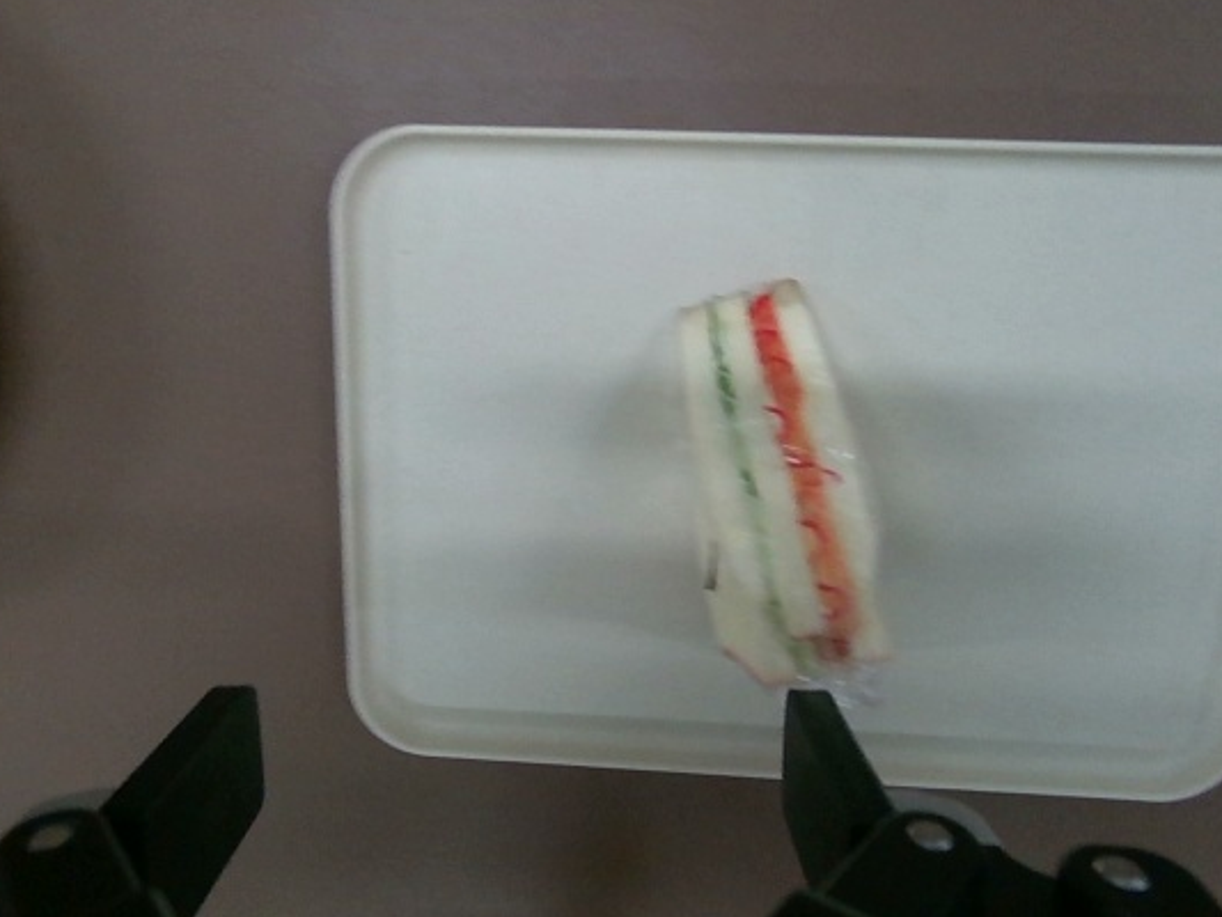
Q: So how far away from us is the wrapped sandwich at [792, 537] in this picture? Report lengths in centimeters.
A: 30.7cm
